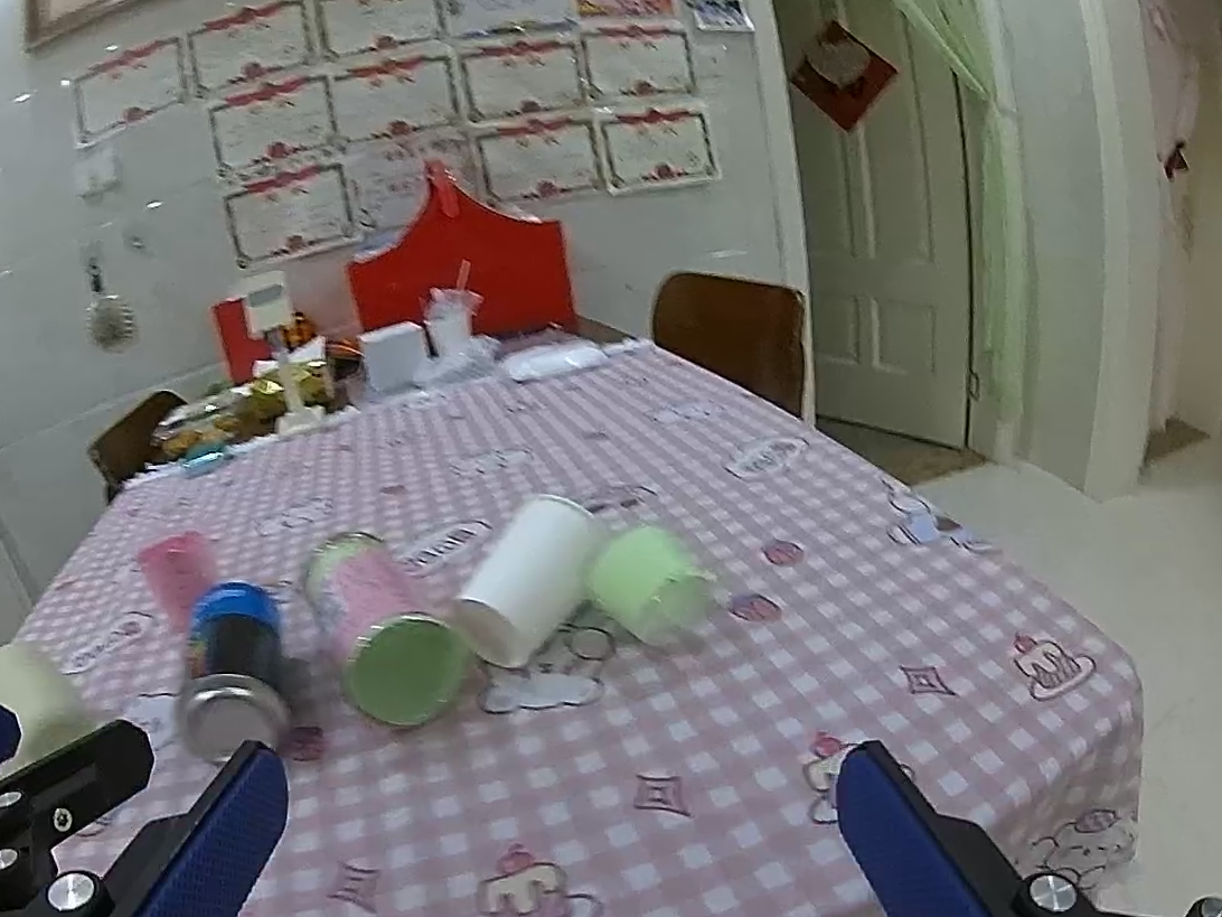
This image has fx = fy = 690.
width (the white paper cup at x=527, y=586) = 5.8 cm.
length of the white paper cup at x=527, y=586 = 10.5 cm.
the pink-green can at x=403, y=662 vs the pink cup at x=179, y=565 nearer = The pink-green can.
range to the white paper cup at x=527, y=586 = 38.0 cm.
